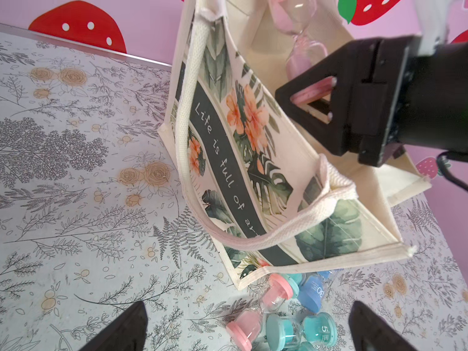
Prompt: The canvas bag at (x=310, y=225) would fall on which page of a book spread, right or left, if the image is printed mirrored?
Response: left

Prompt: If the bag handle at (x=339, y=189) were pushed to the left in the image, would it end up nearer the photo's centre?
Response: yes

Prompt: Starting from the centre of the picture, which direction leads away from the bag handle at (x=339, y=189), left or right?
Response: left

Prompt: Should a centred tool travel away from or towards the right side of the frame to grab the canvas bag at (x=310, y=225)?
Response: towards

